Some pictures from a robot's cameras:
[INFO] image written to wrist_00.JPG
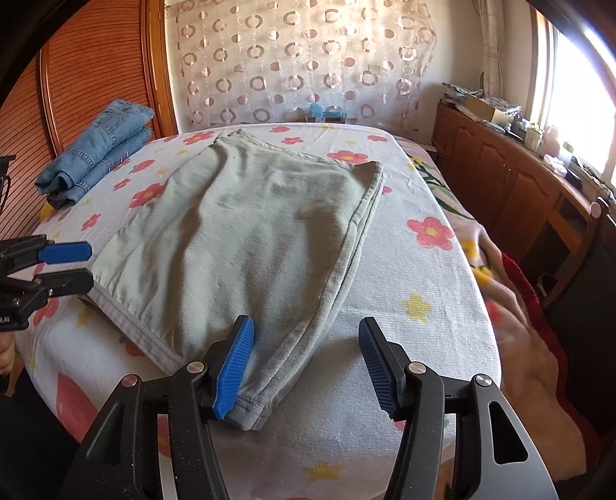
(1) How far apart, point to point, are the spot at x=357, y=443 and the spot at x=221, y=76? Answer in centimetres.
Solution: 225.6 centimetres
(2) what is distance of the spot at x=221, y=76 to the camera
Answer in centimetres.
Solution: 146.2 centimetres
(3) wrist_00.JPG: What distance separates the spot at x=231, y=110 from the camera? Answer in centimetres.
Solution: 169.5 centimetres
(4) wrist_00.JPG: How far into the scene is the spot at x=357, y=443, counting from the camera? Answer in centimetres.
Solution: 8.5 centimetres
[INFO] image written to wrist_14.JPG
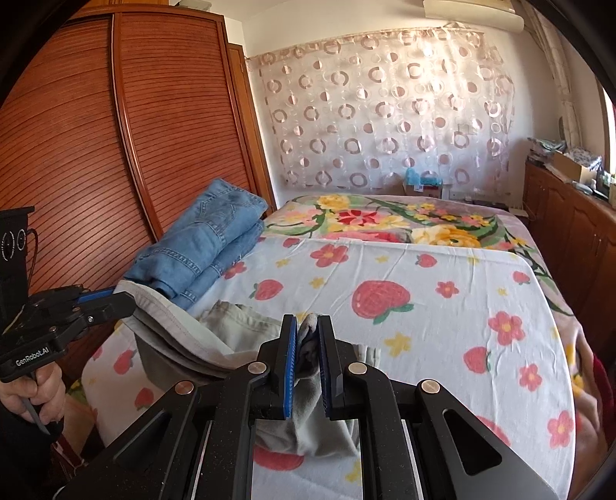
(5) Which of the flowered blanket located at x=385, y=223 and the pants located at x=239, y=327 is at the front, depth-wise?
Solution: The pants
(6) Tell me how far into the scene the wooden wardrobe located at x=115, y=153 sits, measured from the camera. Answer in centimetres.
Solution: 58.8 centimetres
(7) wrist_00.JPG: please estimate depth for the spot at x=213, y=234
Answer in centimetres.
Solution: 16.6 centimetres
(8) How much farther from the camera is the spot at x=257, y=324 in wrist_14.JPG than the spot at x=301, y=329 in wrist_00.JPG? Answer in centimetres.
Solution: 15.8 centimetres
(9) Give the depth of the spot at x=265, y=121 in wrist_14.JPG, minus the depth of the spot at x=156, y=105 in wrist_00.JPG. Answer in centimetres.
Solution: 98.3 centimetres
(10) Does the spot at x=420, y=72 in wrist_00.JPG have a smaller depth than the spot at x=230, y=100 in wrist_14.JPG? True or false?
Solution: False
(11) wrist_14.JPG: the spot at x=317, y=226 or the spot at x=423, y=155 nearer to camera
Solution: The spot at x=317, y=226
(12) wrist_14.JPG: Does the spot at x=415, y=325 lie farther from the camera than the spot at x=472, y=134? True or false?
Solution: False
